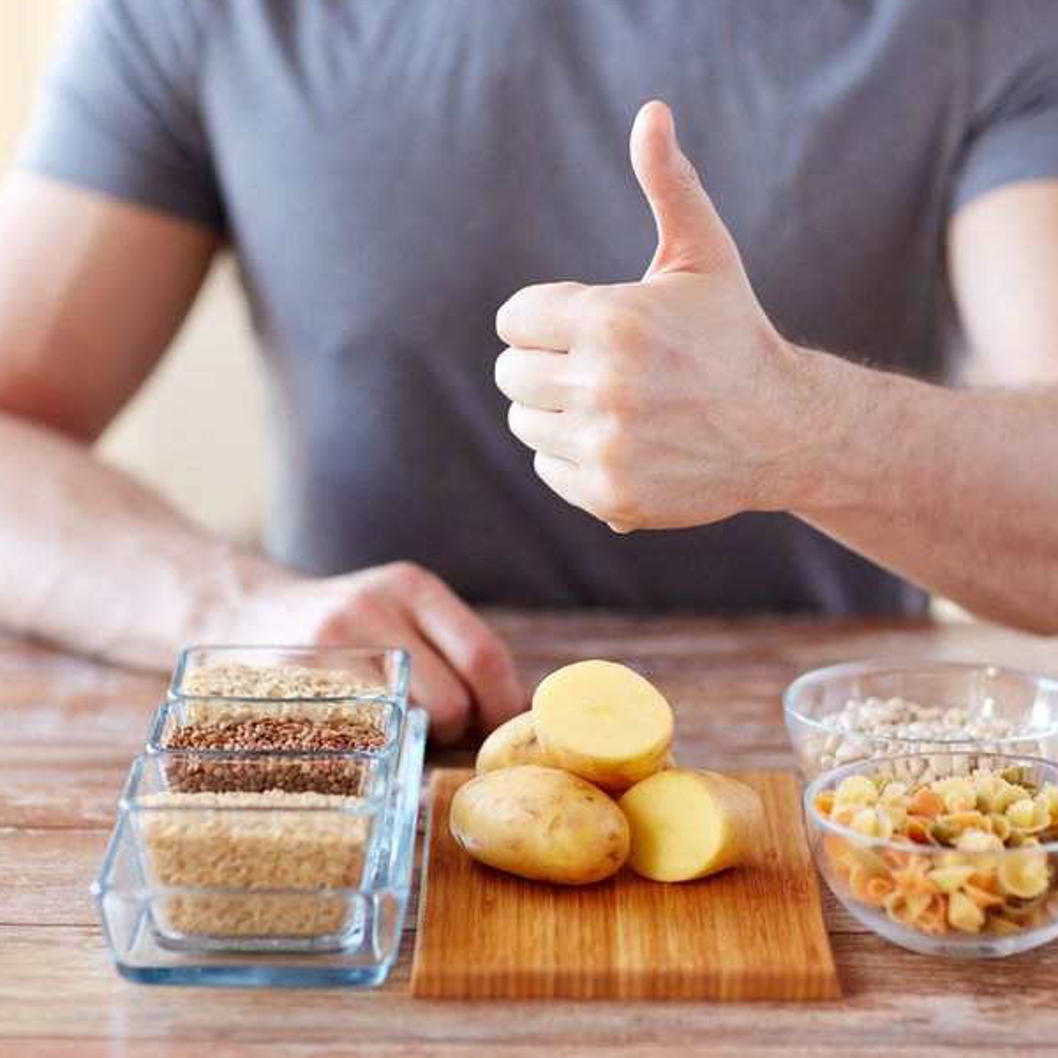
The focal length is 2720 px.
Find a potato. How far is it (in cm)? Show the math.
Location: (540, 826)
Opposite edges: (452, 804), (630, 845)
Size in pixels = √((630 − 452)² + (845 − 804)²) = 183 px
Actual size ≈ 8.1 cm
Depth = focal length × actual size / size in pixels = 2720 × 8.1 / 183 = 120.4 cm
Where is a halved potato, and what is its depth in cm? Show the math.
Location: (690, 824)
Opposite edges: (632, 834), (760, 812)
Size in pixels = √((760 − 632)² + (834 − 812)²) = 130 px
Actual size ≈ 5.8 cm
Depth = focal length × actual size / size in pixels = 2720 × 5.8 / 130 = 121.4 cm
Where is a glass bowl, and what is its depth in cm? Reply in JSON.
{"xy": [965, 868], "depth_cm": 112.8}
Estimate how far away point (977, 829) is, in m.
1.150
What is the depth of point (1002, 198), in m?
1.780
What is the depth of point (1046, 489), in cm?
158.4
